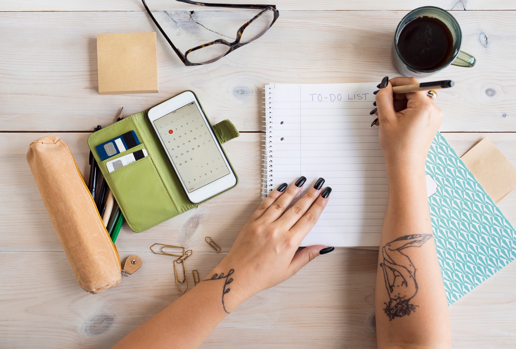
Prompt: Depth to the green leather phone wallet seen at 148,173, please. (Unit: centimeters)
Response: 47.5 centimeters.

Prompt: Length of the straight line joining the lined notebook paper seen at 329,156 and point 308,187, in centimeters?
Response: 5.0 centimeters.

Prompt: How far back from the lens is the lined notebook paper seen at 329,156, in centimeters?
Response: 48.2 centimeters.

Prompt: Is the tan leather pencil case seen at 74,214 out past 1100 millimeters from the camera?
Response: No.

